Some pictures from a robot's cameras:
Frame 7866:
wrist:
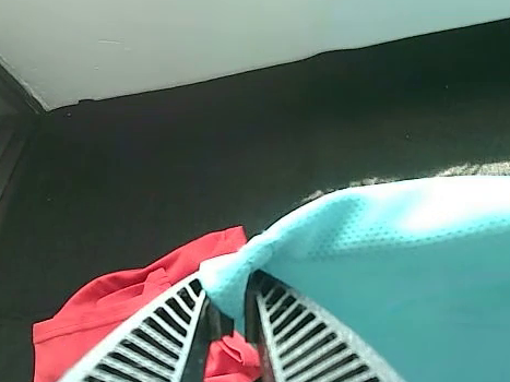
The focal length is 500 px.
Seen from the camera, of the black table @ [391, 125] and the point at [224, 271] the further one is the black table @ [391, 125].
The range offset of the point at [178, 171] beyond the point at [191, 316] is 46 cm.
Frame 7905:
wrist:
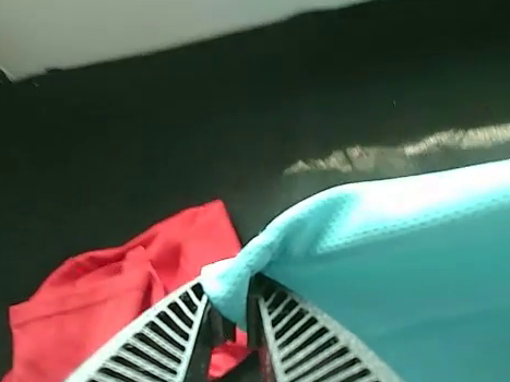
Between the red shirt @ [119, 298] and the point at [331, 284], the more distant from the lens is the red shirt @ [119, 298].
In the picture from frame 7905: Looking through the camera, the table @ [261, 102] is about 52 cm away.
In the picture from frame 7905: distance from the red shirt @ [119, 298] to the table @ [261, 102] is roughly 24 cm
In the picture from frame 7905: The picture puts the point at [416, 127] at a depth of 44 cm.
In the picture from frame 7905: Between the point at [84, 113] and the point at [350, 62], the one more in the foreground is the point at [350, 62].
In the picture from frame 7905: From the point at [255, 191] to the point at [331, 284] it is 33 cm.
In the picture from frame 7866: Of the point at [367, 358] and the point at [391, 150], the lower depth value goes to the point at [367, 358].
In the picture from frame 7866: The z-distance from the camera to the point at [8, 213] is 64 cm.
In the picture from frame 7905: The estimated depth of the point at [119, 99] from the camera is 60 cm.
